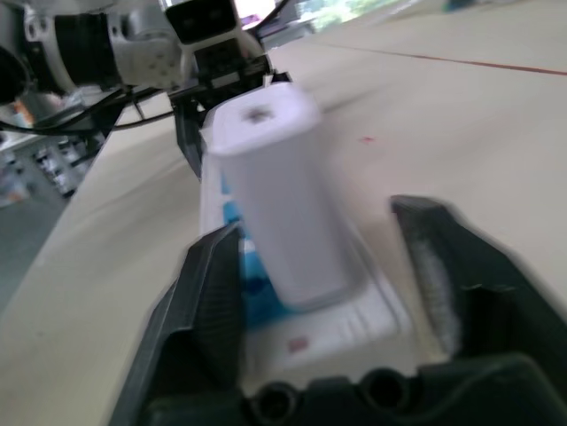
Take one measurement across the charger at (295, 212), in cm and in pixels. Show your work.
Physical size ≈ 6.1 cm
Edge pixels: (249, 93), (330, 303)
Size in pixels = √((330 − 249)² + (303 − 93)²) = 225 px
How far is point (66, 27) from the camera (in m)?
0.269
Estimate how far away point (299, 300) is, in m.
0.091
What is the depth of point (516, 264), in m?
0.067
